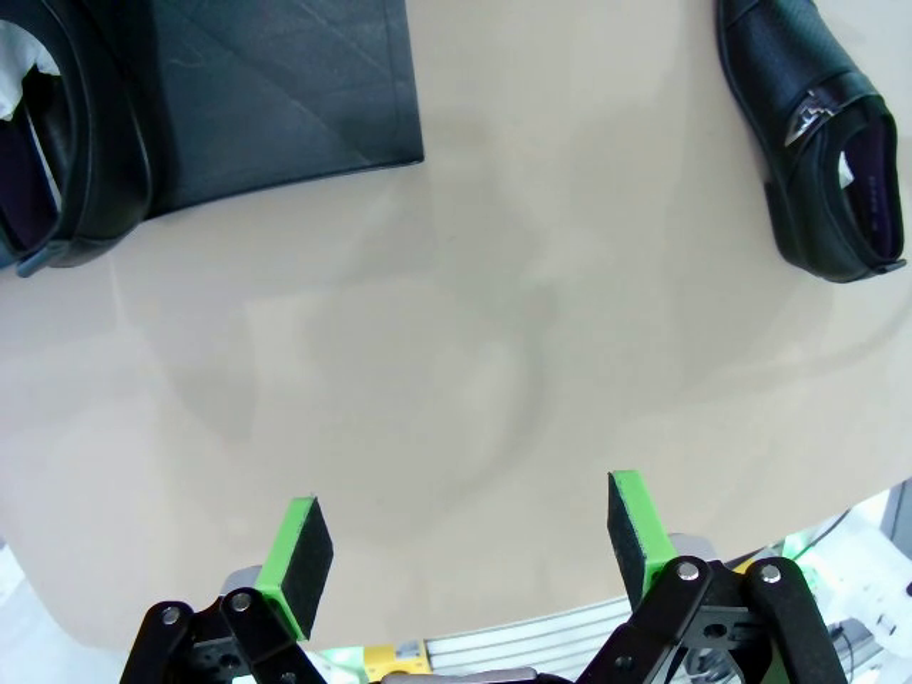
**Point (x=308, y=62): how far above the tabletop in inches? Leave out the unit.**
2.9

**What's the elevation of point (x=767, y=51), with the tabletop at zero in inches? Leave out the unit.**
1.5

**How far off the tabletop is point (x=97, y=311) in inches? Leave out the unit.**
0.0

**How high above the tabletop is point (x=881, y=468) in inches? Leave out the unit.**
0.0

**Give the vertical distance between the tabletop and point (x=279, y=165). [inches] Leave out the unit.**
2.4

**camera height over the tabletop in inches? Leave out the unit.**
12.8

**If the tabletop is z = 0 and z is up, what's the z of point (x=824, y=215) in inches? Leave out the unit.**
2.6

